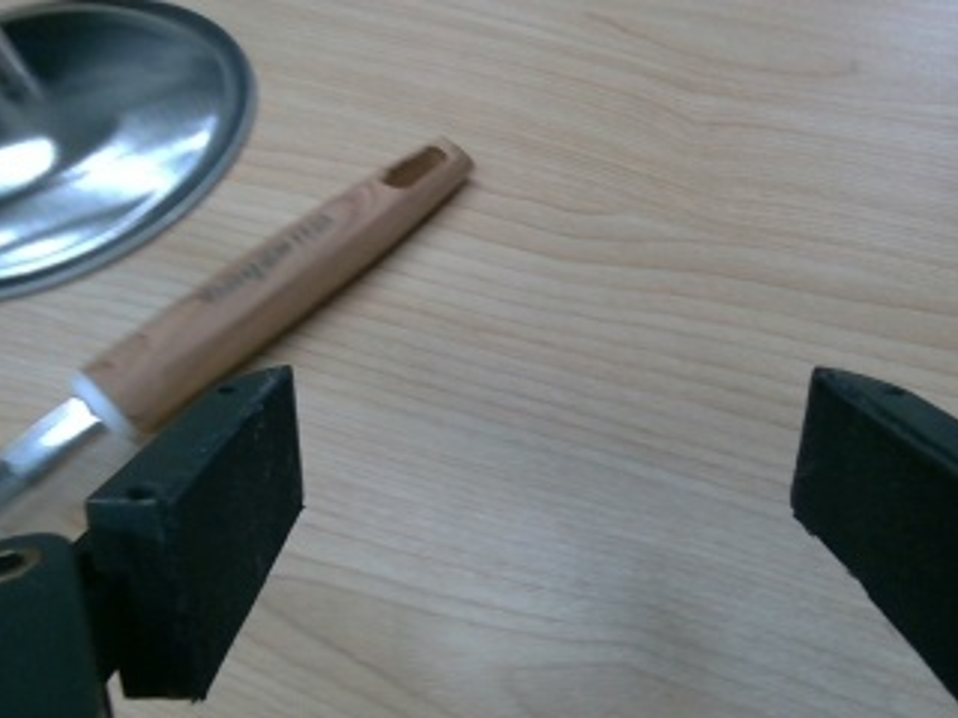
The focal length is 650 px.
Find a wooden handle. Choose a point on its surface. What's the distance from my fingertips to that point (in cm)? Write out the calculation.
Where the fingertips would meet: at (541, 396), depth ≈ 11.2 cm
Wooden handle: at (136, 384), depth ≈ 14.6 cm
Ahead = object depth - fingertip depth = 14.6 - 11.2 = 3.4 cm
Right of the fingertips ≈ -8.8 cm
Down from the fingertips ≈ -0.1 cm
Distance = sqrt(ahead^2 + right^2 + down^2) = sqrt(3.4^2 + (-8.8)^2 + (-0.1)^2) = 9.4 cm
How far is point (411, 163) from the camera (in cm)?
18.8
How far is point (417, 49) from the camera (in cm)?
23.5
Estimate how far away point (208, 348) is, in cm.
15.3
